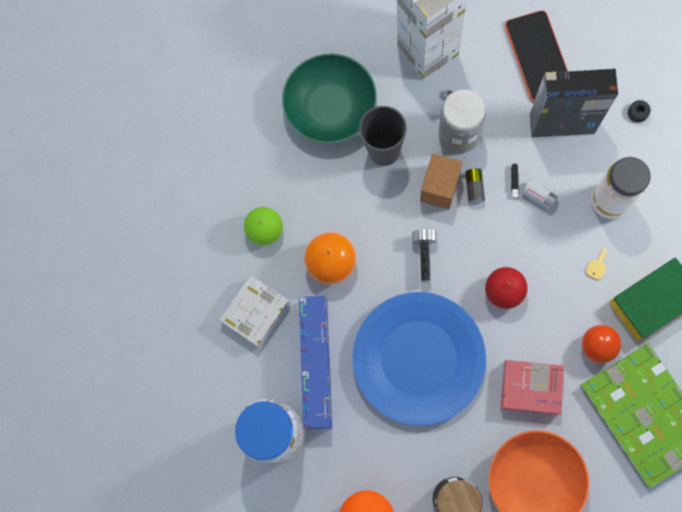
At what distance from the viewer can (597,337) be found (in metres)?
1.34

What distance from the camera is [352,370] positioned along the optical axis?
4.621ft

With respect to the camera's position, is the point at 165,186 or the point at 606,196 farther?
the point at 165,186

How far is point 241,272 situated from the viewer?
4.762ft

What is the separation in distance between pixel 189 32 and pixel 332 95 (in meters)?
0.27

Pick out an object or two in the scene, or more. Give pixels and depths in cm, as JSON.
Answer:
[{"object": "gear", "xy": [640, 107], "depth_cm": 145.5}, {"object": "battery", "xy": [475, 186], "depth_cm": 142.9}]

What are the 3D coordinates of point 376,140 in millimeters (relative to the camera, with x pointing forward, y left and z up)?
(1478, -56, 184)

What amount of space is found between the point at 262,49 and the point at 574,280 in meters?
0.62

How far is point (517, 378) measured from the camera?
4.469 ft

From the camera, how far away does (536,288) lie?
4.648 ft

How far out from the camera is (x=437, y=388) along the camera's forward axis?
1.39 metres

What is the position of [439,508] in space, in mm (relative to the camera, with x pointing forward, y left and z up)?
(1240, -131, -336)

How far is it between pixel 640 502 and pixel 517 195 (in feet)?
1.59

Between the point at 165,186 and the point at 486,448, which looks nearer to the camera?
the point at 486,448

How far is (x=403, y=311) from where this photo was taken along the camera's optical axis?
1.41 meters

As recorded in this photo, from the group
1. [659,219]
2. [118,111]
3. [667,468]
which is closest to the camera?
[667,468]

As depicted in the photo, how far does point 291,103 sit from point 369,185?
18.1 cm

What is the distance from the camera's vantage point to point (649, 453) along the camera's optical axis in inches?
52.66
